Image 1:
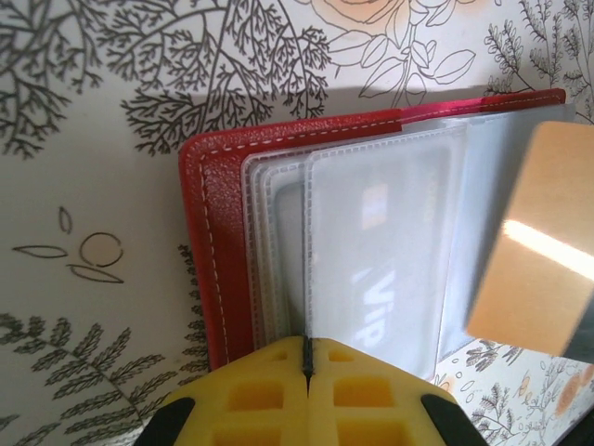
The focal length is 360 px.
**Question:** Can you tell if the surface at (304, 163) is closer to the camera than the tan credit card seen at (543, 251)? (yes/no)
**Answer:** yes

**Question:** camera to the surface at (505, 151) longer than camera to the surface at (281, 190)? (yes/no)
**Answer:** yes

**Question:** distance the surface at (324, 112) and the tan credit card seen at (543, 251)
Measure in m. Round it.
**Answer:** They're about 0.09 meters apart.

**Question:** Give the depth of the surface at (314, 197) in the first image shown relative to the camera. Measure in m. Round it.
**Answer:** That's 0.08 meters.

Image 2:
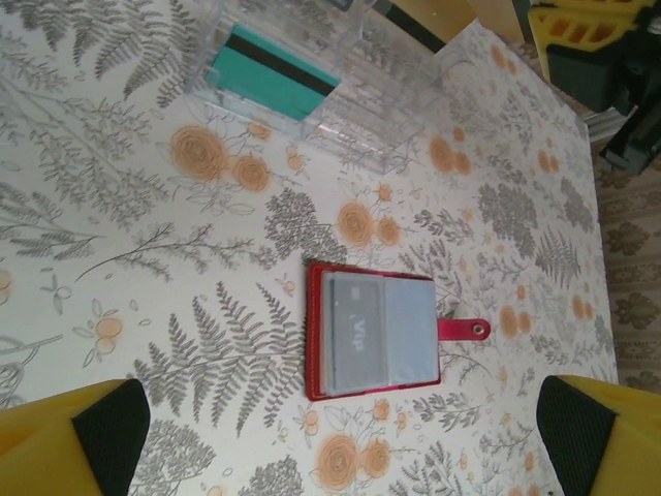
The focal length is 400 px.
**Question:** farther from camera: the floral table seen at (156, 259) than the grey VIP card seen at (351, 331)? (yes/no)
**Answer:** no

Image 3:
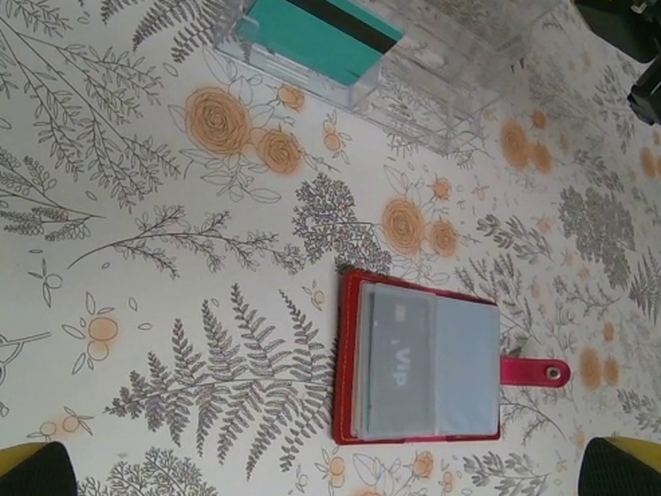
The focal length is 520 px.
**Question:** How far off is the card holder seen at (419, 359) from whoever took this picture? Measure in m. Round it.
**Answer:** 0.34 meters.

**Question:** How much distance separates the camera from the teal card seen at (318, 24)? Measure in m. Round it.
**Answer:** 0.30 meters.

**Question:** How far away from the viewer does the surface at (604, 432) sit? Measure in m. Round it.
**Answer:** Its depth is about 0.49 meters.

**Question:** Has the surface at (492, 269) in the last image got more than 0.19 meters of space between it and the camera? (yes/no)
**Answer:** yes

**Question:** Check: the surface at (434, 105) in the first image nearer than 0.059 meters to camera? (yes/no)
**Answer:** no

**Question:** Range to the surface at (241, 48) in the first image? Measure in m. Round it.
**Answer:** Looks like 0.07 meters.

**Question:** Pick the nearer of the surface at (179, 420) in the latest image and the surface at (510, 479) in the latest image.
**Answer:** Going with the surface at (179, 420) in the latest image.

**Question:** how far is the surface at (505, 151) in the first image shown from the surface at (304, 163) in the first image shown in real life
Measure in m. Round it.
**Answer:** 0.09 meters

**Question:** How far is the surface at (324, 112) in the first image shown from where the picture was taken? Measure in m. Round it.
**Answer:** Depth: 0.09 meters.

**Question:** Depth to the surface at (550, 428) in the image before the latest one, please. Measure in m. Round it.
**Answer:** Roughly 0.09 meters.

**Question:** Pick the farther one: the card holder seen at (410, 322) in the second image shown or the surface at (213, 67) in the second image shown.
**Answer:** It's the card holder seen at (410, 322) in the second image shown.

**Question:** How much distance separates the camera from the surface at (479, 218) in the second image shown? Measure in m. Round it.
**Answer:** That's 0.50 meters.

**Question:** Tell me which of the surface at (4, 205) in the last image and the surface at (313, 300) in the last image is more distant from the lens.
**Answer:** Farther: the surface at (313, 300) in the last image

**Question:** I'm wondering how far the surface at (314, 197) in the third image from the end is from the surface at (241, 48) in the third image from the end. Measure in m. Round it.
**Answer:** Estimated: 0.03 meters.

